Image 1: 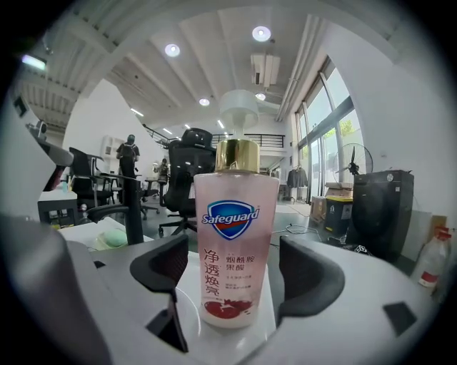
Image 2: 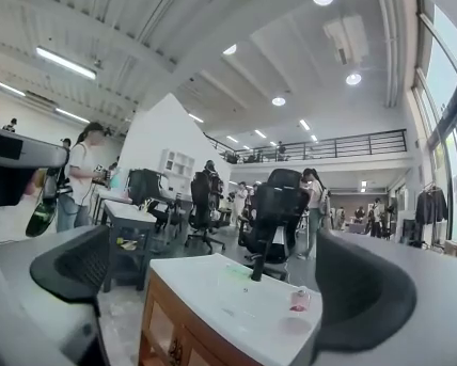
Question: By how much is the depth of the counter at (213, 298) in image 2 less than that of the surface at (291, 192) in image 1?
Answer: 4.53 m

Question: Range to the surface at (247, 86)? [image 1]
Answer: 4.55 m

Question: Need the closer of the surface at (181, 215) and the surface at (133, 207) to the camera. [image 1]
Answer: the surface at (133, 207)

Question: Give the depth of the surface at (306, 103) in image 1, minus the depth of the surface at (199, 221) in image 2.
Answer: 1.13 m

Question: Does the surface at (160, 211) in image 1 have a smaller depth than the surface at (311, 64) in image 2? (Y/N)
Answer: Y

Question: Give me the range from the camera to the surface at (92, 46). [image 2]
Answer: 1.48 m

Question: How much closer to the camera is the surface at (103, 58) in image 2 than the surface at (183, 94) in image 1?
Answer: 3.50 m

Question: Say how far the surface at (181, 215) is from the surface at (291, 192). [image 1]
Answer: 5.42 m

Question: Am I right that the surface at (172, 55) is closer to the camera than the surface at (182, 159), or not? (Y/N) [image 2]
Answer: Y

